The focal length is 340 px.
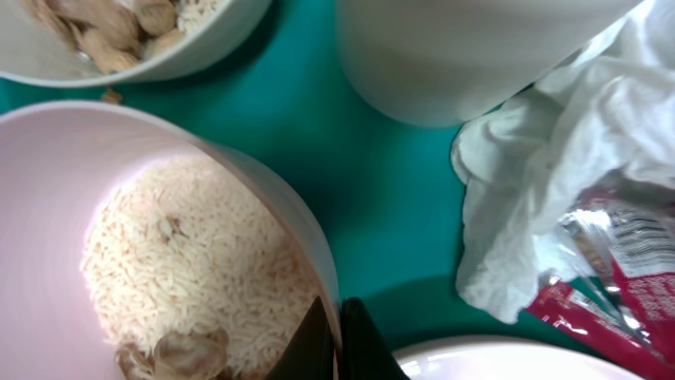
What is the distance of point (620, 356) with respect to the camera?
0.124 metres

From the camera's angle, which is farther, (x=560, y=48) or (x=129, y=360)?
(x=129, y=360)

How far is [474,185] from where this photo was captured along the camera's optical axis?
0.128m

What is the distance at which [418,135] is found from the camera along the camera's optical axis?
0.431 feet

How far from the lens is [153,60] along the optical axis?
0.281 feet

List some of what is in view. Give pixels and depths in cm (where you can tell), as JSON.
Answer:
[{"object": "white cup", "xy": [476, 53], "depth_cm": 6.6}, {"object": "teal tray", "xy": [390, 190], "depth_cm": 13.4}, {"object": "small white bowl", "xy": [158, 263]}]

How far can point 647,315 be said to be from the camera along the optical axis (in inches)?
4.78

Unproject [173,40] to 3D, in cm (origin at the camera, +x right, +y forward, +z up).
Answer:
(-5.4, 11.1, 4.9)

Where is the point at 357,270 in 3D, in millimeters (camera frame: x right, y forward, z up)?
(7, 138, -32)

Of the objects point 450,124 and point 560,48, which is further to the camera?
point 450,124

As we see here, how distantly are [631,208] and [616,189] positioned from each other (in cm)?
1.0

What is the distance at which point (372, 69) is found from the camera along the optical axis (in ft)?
0.327

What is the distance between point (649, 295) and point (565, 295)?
2.5 cm

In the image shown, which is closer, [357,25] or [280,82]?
[357,25]

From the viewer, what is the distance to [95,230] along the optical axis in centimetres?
11.2

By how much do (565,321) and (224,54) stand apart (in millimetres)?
158

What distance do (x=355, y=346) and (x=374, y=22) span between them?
68 millimetres

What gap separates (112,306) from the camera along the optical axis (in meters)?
0.117
